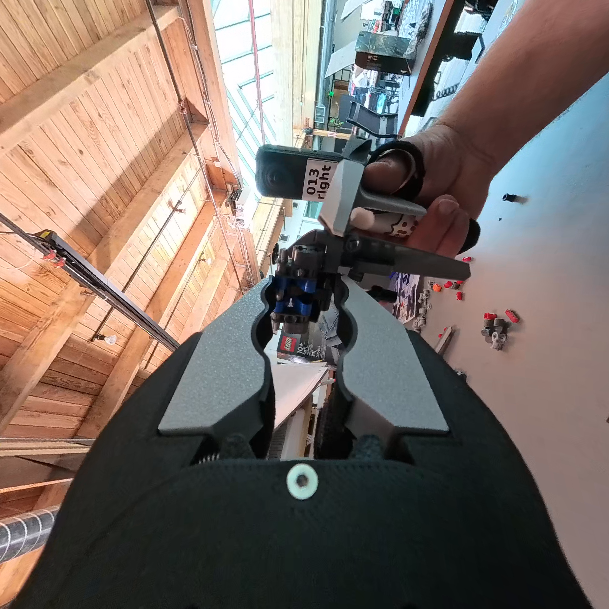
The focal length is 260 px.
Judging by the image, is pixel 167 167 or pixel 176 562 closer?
pixel 176 562

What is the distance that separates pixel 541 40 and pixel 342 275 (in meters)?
0.229

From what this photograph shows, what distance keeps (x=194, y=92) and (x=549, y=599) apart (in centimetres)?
517.8

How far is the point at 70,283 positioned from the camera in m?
2.581

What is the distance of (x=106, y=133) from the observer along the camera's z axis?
2.695 meters

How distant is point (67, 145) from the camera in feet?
7.653

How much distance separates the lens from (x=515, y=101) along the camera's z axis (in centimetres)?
19.7

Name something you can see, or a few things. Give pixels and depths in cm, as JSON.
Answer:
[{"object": "small lego assembly", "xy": [296, 301], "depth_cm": 14.2}]

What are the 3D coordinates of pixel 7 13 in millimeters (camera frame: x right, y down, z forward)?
(-2086, -2045, 1796)

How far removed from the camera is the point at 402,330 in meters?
0.093

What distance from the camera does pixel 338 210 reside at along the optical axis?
12.6cm

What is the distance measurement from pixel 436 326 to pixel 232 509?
37.7 cm

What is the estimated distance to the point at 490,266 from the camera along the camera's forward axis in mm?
272

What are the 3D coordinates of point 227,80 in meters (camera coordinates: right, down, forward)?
(-1.438, -4.179, 4.758)

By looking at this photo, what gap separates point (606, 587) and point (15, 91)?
340.1cm

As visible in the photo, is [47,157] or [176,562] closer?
[176,562]

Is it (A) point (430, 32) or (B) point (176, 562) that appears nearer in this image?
(B) point (176, 562)

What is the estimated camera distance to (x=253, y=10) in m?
4.489
